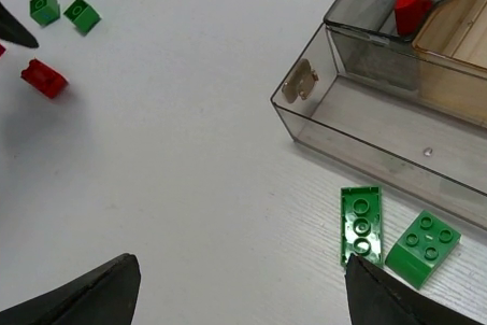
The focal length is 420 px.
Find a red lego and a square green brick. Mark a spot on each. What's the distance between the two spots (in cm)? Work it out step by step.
Red lego: pixel (40, 75), depth: about 51.6 cm
Square green brick: pixel (81, 13), depth: about 52.8 cm
Difference across the image: about 9.5 cm
Depth difference = 52.8 - 51.6 = 1.2 cm
Total distance = sqrt(difference across the image^2 + depth difference^2) = sqrt(9.5^2 + 1.2^2) = 9.6 cm
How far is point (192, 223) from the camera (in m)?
0.396
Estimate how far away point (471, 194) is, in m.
0.306
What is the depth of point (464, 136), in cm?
33.5
